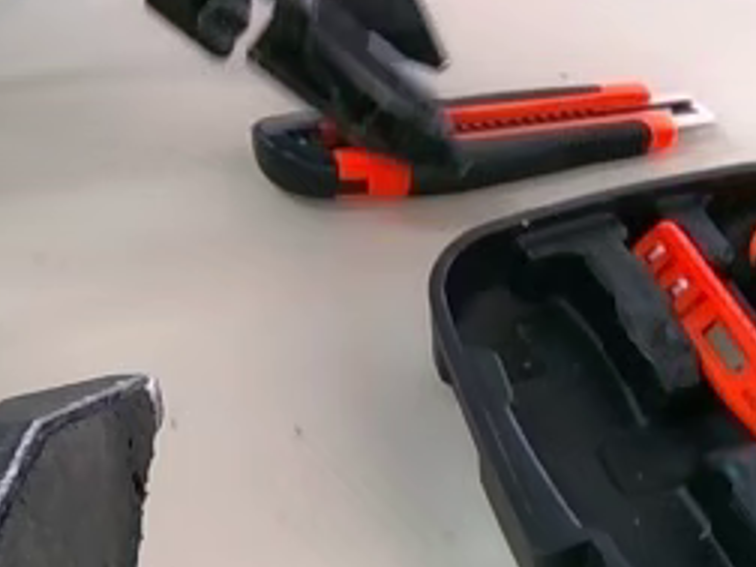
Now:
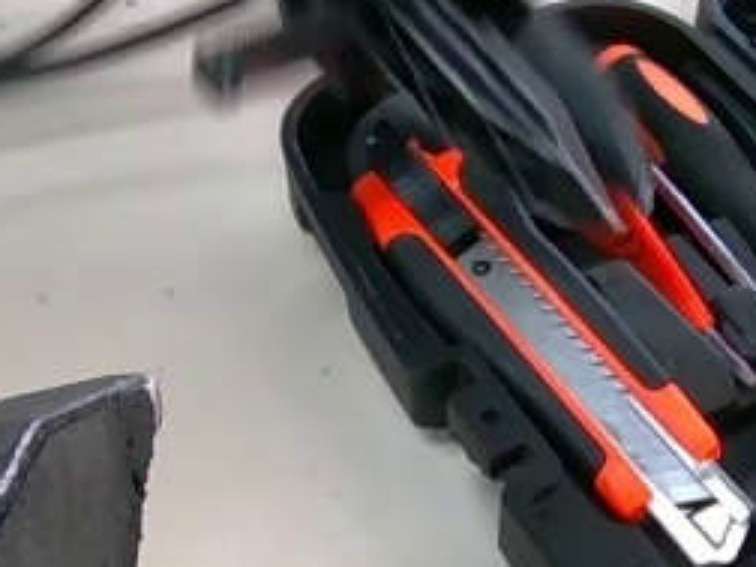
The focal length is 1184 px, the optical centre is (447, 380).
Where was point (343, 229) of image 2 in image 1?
[480, 385]
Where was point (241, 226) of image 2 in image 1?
[378, 371]
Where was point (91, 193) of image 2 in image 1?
[235, 323]
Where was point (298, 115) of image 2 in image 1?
[449, 264]
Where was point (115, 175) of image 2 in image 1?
[261, 307]
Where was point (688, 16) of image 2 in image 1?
out of view
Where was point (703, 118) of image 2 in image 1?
out of view
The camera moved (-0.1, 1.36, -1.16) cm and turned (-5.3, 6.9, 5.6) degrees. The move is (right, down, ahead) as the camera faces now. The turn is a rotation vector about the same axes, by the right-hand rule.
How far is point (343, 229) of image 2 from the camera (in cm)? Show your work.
Match in image 1: (480, 385)
Lens distortion: small
Corrected for the turn = (480, 385) rotated by (5.3, -6.9, -5.6) degrees = (332, 279)
Shift in y = 279 - 229 = 50 px
Pixels from centre = 279 - 380 = -101 px
Depth = (focal length * move down - pixels from centre * move ahead) / shift = (1184 * 1.36 - (-101) * (-1.16)) / 50 = (1610.24 - 117.16) / 50 = 1493.08 / 50 = 29.9 cm
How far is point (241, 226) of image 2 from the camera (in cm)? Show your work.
Match in image 1: (378, 371)
Lens distortion: small
Corrected for the turn = (378, 371) rotated by (5.3, -6.9, -5.6) degrees = (227, 274)
Shift in y = 274 - 226 = 48 px
Pixels from centre = 274 - 380 = -106 px
Depth = (focal length * move down - pixels from centre * move ahead) / shift = (1184 * 1.36 - (-106) * (-1.16)) / 48 = (1610.24 - 122.96) / 48 = 1487.28 / 48 = 31.0 cm
